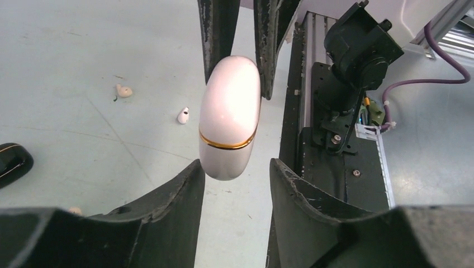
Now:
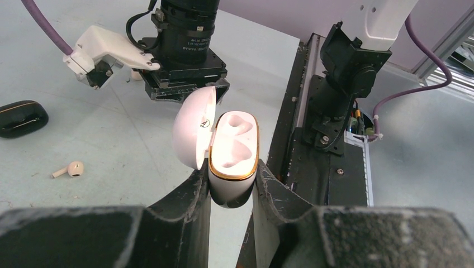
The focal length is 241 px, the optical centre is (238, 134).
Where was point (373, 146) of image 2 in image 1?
[386, 136]
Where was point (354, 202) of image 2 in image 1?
[376, 205]
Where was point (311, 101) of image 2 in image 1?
[316, 95]
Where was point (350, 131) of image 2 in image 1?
[360, 122]
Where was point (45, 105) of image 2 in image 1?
[27, 144]
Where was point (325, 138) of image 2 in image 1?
[337, 137]
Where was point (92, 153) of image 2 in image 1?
[89, 193]
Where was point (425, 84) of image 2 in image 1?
[432, 56]
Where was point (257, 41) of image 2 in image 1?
[249, 29]
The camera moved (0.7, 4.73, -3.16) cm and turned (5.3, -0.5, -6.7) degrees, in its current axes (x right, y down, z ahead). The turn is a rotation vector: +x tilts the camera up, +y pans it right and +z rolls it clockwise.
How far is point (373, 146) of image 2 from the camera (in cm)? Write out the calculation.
Match in image 1: (386, 136)
Lens distortion: small
Without the rotation = (386, 136) rotated by (-5.3, 0.5, 6.7) degrees = (388, 176)
Shift in y = 176 - 146 = 30 px
Pixels from centre = 176 - 134 = 42 px
Depth = (focal length · move down - pixels from centre · move ahead) / shift = (241 · 4.73 - 42 · (-3.16)) / 30 = (1139.93 - (-132.72)) / 30 = 1272.65 / 30 = 42.4 cm
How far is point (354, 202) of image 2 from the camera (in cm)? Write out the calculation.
Match in image 1: (376, 205)
Lens distortion: small
Without the rotation = (376, 205) rotated by (-5.3, 0.5, 6.7) degrees = (373, 247)
Shift in y = 247 - 202 = 45 px
Pixels from centre = 247 - 134 = 113 px
Depth = (focal length · move down - pixels from centre · move ahead) / shift = (241 · 4.73 - 113 · (-3.16)) / 45 = (1139.93 - (-357.08)) / 45 = 1497.01 / 45 = 33.3 cm
